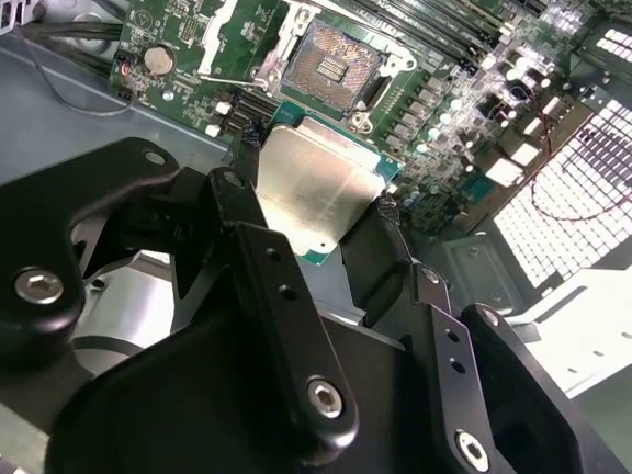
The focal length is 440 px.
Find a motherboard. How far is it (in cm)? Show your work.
Position in the image: (424, 53)
Opposite edges: (120, 91), (565, 91)
Size in the image = 565 - 120 = 445 px
True size ≈ 32.6 cm
Depth = focal length · true size / size in the image = 440 · 32.6 / 445 = 32.2 cm
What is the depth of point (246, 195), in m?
0.110
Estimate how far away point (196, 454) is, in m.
0.057
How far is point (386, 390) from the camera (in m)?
0.079
